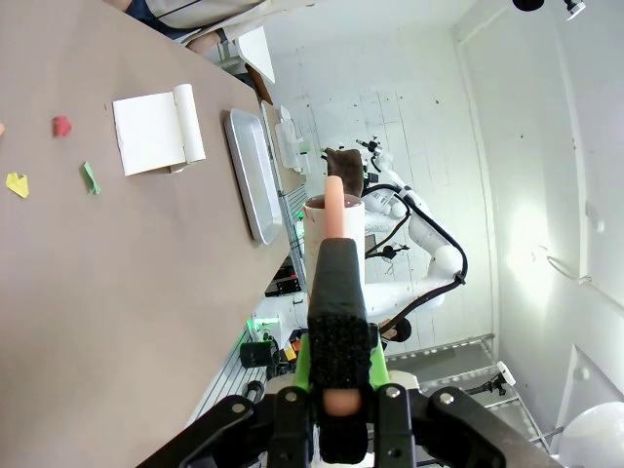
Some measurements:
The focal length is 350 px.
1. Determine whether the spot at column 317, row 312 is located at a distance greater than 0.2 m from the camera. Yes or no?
No.
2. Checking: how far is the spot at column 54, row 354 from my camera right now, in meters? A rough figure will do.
0.24 m.
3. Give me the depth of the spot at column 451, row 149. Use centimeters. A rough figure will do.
367 cm.
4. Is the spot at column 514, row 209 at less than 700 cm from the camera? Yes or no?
Yes.
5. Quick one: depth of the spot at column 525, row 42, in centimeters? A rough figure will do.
214 cm.
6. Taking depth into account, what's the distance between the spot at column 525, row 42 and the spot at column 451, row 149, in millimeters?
1637 mm.
